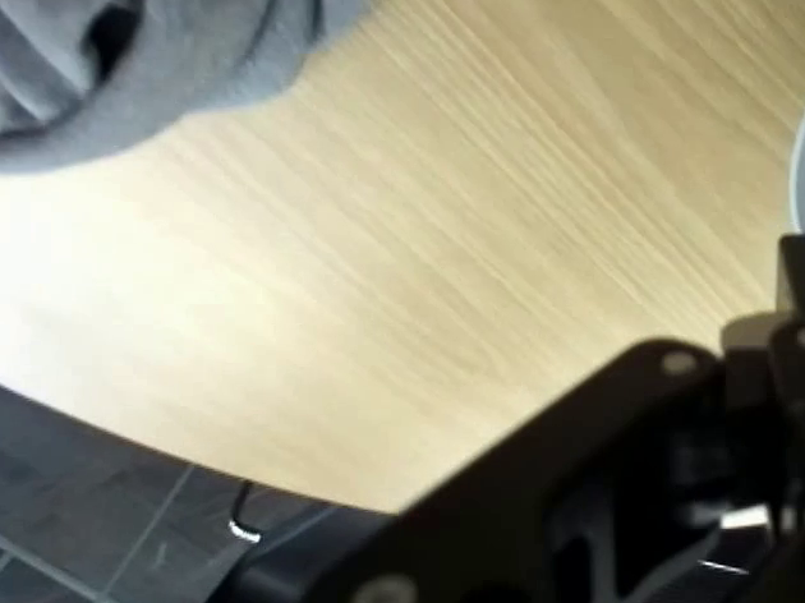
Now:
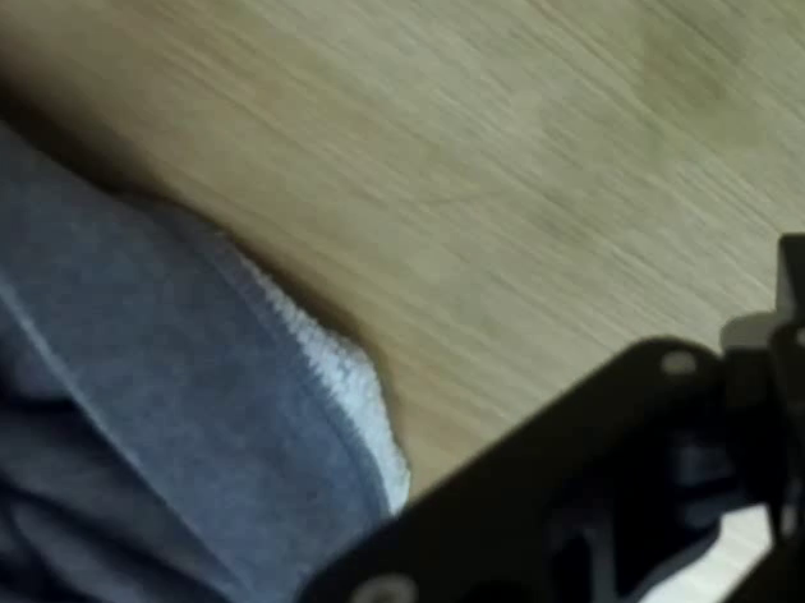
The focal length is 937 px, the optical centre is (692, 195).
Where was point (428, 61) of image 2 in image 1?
out of view
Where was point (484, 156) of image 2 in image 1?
out of view
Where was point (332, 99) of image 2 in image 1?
out of view
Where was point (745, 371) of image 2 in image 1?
on the gripper
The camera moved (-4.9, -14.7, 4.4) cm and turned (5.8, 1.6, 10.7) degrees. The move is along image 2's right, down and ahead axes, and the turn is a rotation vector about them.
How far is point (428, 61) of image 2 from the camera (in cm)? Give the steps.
In image 1: out of view, so can't triangulate
Depth by eye: about 19.1 cm
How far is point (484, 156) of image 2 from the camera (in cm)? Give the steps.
In image 1: out of view, so can't triangulate
Depth by eye: about 20.4 cm
